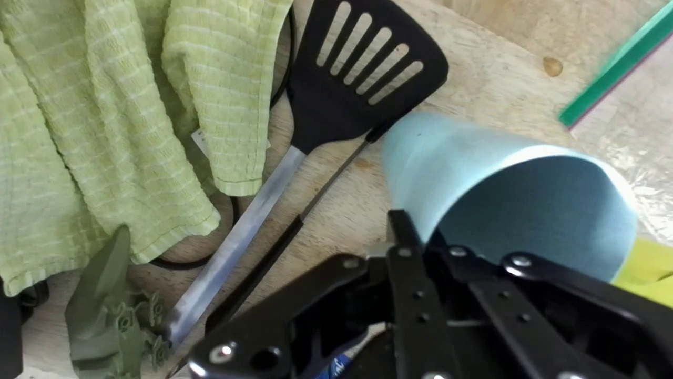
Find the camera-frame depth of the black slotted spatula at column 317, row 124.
Approximately 10.9in.

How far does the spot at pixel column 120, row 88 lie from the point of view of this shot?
Approximately 8.3in.

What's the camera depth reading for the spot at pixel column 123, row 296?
Approximately 10.5in.

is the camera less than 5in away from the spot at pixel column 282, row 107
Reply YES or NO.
NO.

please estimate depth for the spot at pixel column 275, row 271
Approximately 12.2in.

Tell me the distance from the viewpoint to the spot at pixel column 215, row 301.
Approximately 12.2in.

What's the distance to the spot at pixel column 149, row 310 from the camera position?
Approximately 11.1in.

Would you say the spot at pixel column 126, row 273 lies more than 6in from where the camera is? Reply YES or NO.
YES.

